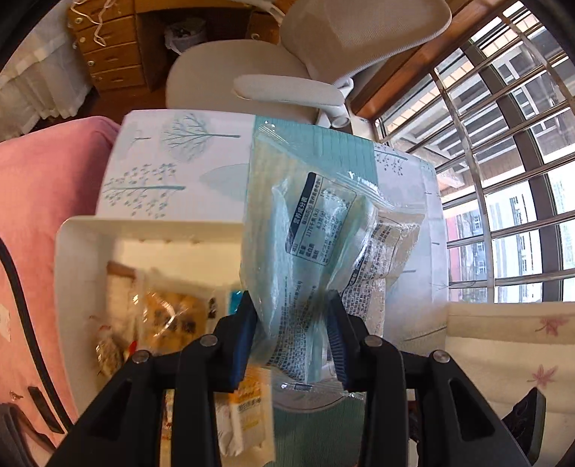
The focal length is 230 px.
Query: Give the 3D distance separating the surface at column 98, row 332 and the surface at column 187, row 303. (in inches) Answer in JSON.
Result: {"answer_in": 5.8}
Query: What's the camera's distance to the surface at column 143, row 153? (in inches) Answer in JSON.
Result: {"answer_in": 11.6}
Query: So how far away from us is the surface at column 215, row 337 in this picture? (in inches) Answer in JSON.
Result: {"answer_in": 3.1}
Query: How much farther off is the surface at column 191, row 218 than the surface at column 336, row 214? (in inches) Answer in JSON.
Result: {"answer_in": 6.3}
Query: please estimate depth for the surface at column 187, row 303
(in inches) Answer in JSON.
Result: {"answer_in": 9.4}
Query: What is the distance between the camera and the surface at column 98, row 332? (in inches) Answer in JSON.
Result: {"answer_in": 8.1}
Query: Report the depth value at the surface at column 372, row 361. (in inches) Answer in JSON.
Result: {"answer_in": 2.8}
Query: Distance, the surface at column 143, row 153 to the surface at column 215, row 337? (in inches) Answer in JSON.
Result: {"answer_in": 13.2}
